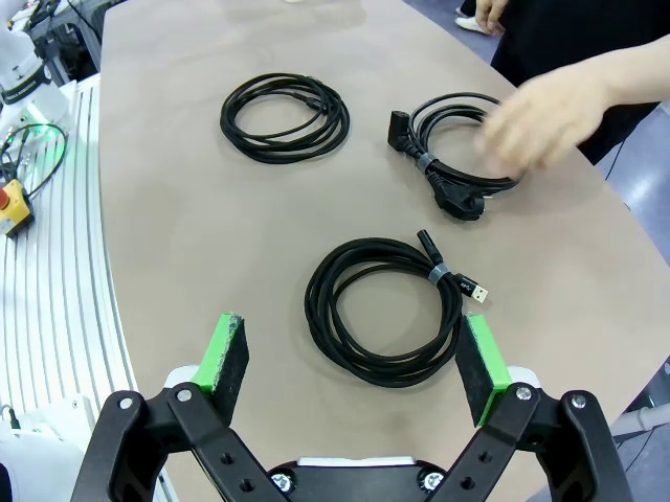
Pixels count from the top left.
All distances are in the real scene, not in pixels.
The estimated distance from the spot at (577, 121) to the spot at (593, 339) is 21.7 cm.
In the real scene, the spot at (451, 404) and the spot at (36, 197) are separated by 80.2 cm, point to point.
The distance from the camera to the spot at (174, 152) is 42.4 cm.
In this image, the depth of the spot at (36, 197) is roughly 58.3 cm.
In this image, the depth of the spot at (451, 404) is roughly 29.1 cm.
